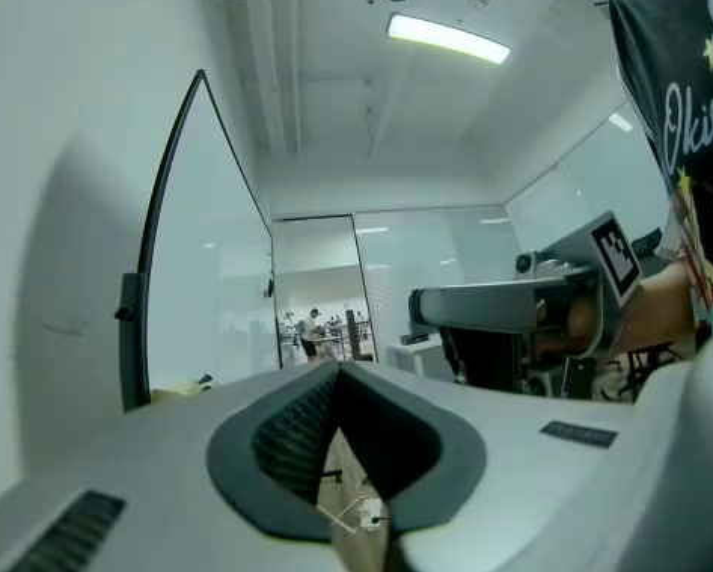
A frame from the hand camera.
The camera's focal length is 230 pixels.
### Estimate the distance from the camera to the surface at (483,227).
3.01 m

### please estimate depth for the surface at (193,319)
0.42 m

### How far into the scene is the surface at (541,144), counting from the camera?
2.24 m

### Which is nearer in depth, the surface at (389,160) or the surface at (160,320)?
the surface at (160,320)

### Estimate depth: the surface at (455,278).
2.80 m

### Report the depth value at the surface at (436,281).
2.74 m

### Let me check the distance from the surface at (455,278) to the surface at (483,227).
0.95 m

